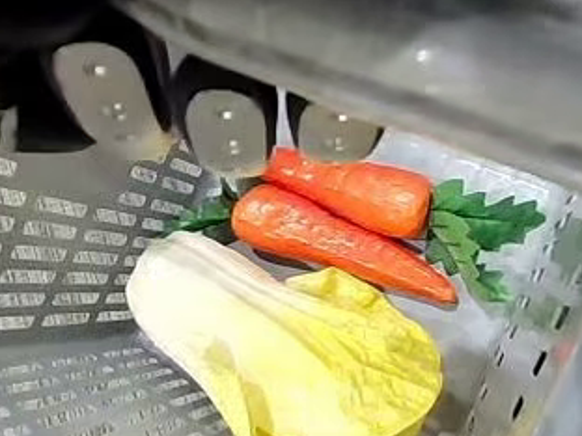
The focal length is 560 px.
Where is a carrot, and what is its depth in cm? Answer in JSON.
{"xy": [277, 220], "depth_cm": 35.4}
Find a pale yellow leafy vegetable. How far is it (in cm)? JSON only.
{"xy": [323, 379], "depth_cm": 29.0}
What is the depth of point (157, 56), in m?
0.083
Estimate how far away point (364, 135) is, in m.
0.091
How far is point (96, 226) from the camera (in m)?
0.319
